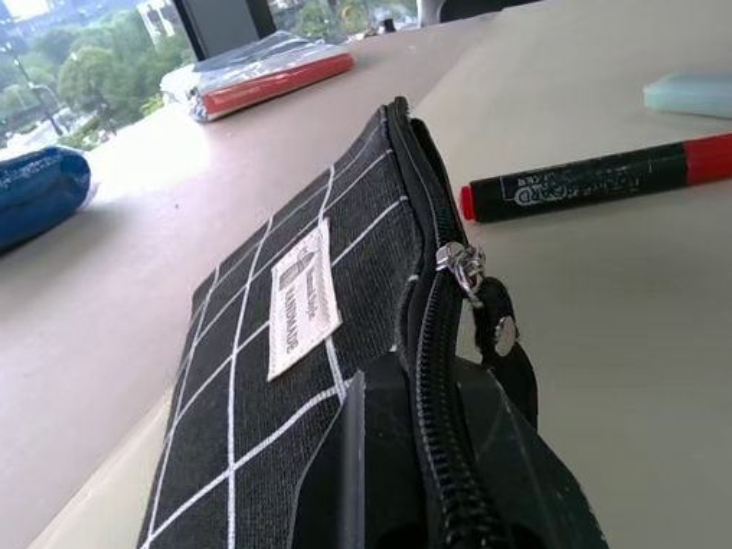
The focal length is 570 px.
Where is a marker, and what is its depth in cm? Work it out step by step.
Pixel: (692, 162)
Endpoints: (612, 154), (621, 198)
Size in the image = √((621 - 612)² + (198 - 154)²) = 45 px
Actual size ≈ 1.8 cm
Depth = focal length · actual size / size in the image = 570 · 1.8 / 45 = 22.8 cm
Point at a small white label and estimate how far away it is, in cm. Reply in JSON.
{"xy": [304, 306], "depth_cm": 15.9}
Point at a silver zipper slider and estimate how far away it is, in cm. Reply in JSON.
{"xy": [464, 260], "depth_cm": 10.8}
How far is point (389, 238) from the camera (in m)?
0.139
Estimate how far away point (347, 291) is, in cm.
14.3
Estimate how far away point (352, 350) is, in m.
0.126
